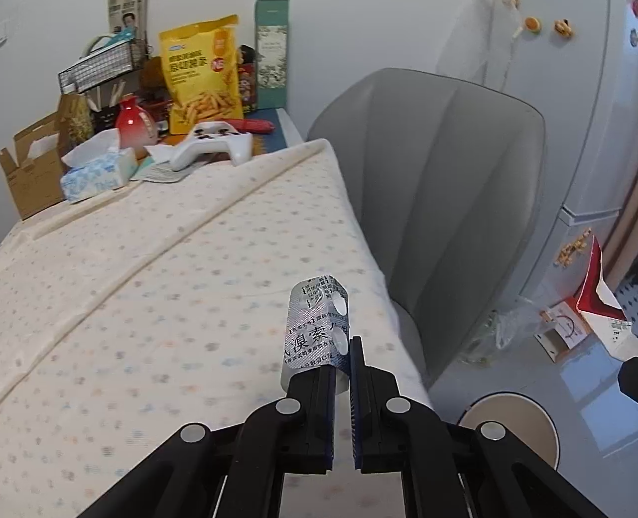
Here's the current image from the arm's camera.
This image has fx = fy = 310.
Please report the distance between the lens and the tabletop at column 139, row 275.
(1) 59.2 cm
(2) 29.3 cm
2
Please report the distance between the lens and the silver pill blister pack at column 316, row 324.
(1) 5.3 cm
(2) 11.2 cm
2
Please report the distance between the lens and the spot at column 368, row 270.
(1) 192.2 cm
(2) 29.8 cm
(3) 55.4 cm
(4) 103.2 cm
2
